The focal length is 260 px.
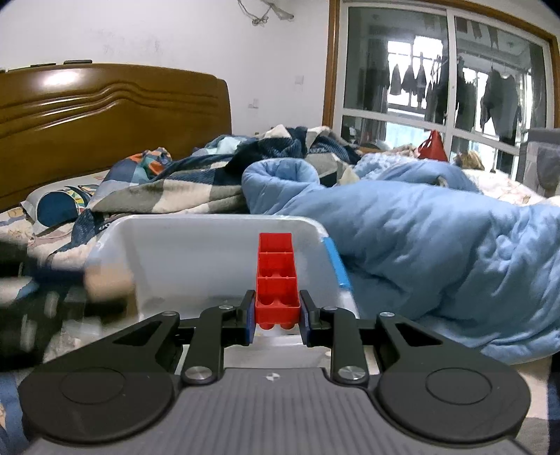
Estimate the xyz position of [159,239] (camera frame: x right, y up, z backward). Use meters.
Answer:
(-0.153, -0.005, -0.321)

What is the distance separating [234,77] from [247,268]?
1.88m

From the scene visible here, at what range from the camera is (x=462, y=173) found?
416 mm

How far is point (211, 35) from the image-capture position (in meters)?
1.41

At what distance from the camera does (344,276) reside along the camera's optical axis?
24.1 centimetres

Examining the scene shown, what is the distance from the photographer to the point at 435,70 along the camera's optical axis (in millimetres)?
1727

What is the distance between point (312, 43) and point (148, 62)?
1510mm

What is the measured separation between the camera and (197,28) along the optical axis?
129.5 cm

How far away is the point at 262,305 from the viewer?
0.13m

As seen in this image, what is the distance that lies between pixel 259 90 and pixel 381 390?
92.56 inches

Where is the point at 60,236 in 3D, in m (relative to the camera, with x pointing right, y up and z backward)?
(-0.623, -0.002, -0.569)

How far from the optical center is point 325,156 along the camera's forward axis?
75.2 centimetres

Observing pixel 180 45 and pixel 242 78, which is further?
pixel 242 78

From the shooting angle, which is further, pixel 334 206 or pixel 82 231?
pixel 82 231

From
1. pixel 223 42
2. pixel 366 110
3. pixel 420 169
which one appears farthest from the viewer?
pixel 366 110

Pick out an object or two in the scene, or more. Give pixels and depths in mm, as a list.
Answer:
- bulky light-blue quilt (438, 231): 271 mm
- checked blanket (168, 189): 611 mm
- long red toy brick (277, 277): 146 mm
- wooden headboard (105, 105): 954 mm

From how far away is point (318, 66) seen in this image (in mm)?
1977

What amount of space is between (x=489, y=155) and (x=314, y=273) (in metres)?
2.82
